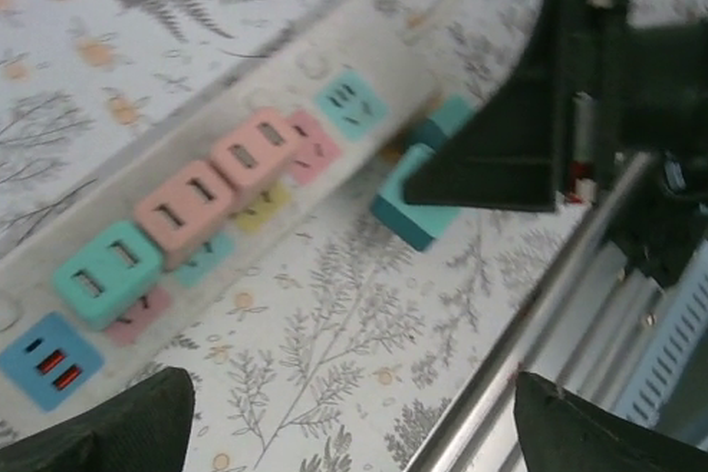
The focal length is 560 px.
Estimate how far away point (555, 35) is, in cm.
24.0
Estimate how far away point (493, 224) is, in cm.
38.5
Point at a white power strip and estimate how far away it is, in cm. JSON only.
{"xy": [5, 324], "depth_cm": 24.9}
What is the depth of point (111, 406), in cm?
11.2
